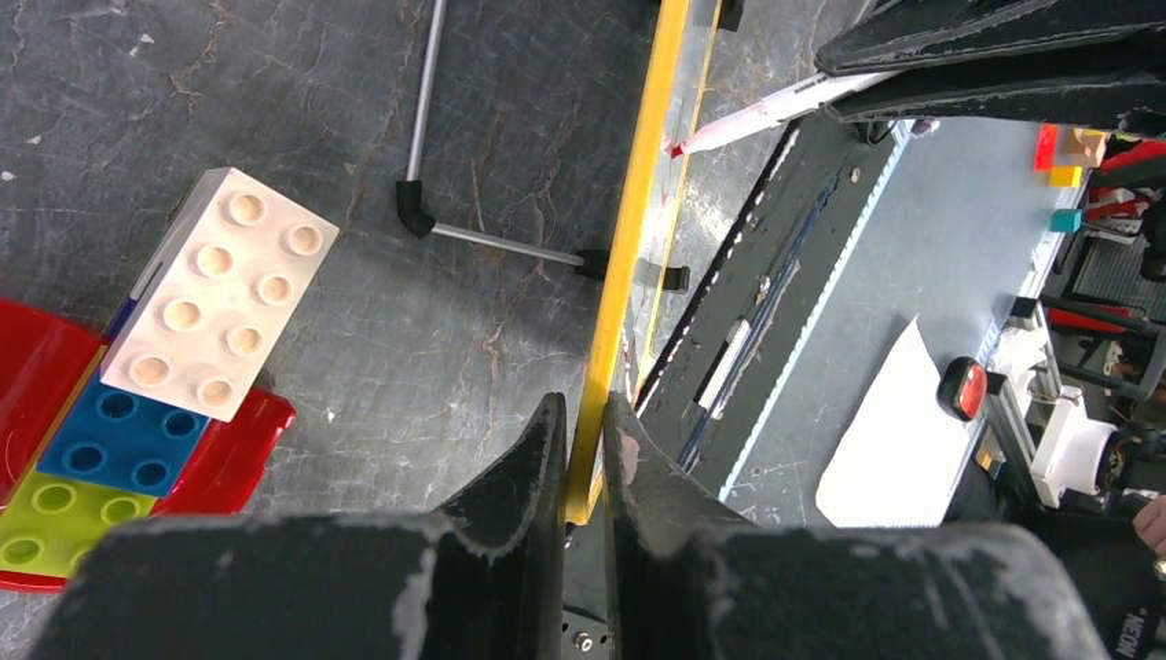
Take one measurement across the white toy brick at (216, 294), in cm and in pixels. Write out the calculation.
Actual size ≈ 6.2 cm
Edges: (156, 399), (274, 193)
Size in the image = √((274 − 156)² + (399 − 193)²) = 237 px
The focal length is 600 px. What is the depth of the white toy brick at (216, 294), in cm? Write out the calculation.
Distance = focal length × actual size ÷ size in the image = 600 × 6.2 ÷ 237 = 15.7 cm
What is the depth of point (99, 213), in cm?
19.8
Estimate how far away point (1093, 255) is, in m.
3.547
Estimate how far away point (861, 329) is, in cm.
52.7
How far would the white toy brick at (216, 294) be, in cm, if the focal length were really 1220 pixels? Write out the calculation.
Distance = focal length × actual size ÷ size in the image = 1220 × 6.2 ÷ 237 = 31.9 cm
